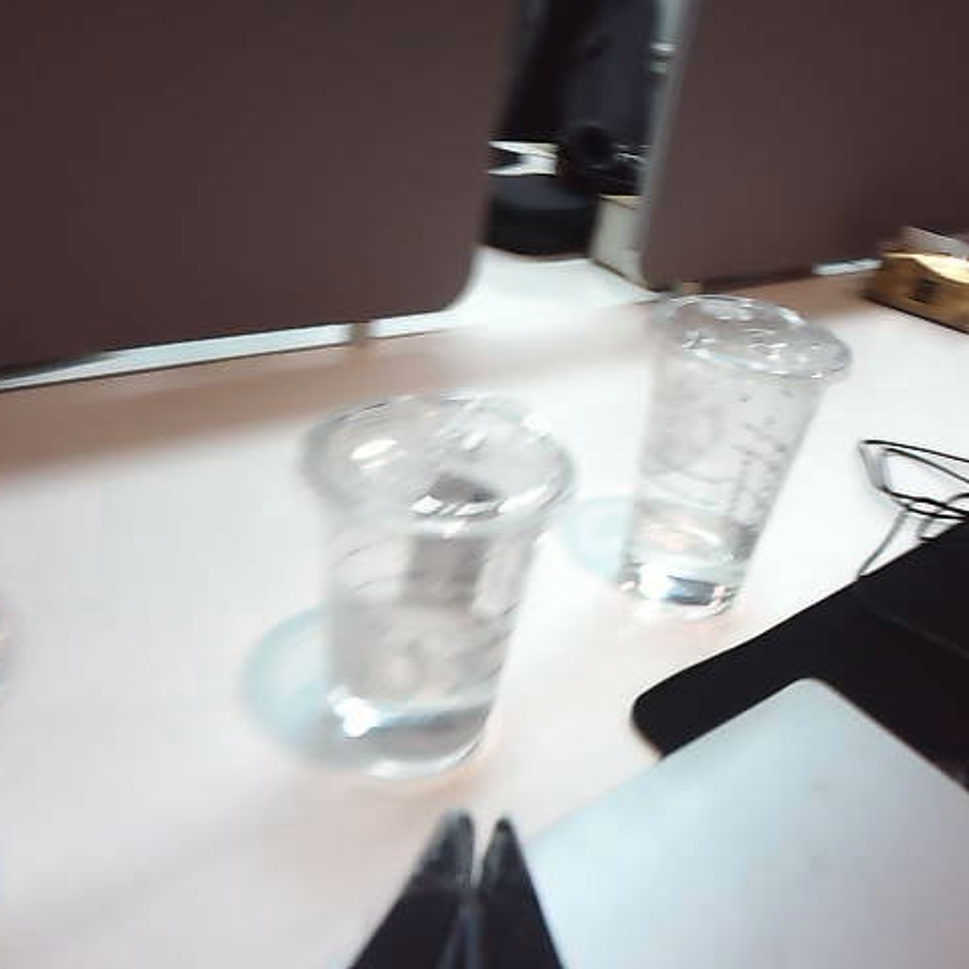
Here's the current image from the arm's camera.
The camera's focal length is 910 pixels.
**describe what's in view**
Two clear cups stand on a white table, with large dark panels that look like monitor backs behind them. On the right there's a flat silver object over something black, plus a thin dark wire-like item and a yellowish-brown box further back. The tips of a dark gripper show at the bottom.

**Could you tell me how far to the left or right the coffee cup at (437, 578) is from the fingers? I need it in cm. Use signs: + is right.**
-3.7

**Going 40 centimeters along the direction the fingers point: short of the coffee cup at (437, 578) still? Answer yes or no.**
No

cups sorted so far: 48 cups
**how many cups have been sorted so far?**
48 cups

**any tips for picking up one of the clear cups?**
Grip it gently around the side and keep it upright, since it looks thin and could deform or spill.

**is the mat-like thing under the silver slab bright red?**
No, the flat thing under the silver slab is black.

